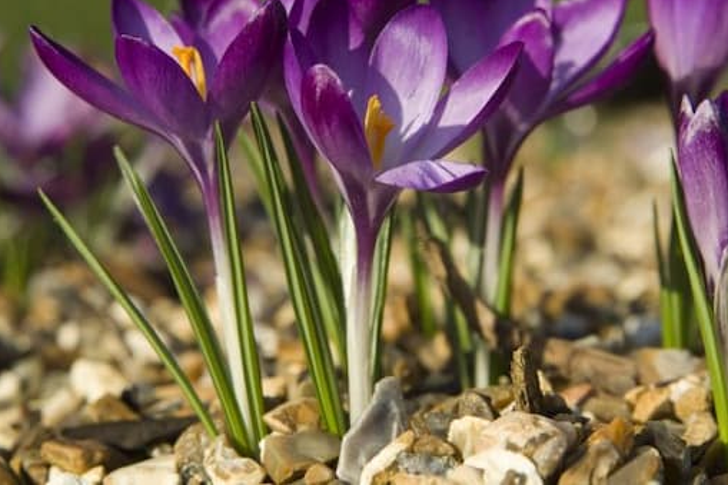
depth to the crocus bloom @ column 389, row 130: 46.7 cm
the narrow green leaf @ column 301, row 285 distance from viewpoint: 48.5 cm
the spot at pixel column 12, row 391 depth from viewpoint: 62.9 cm
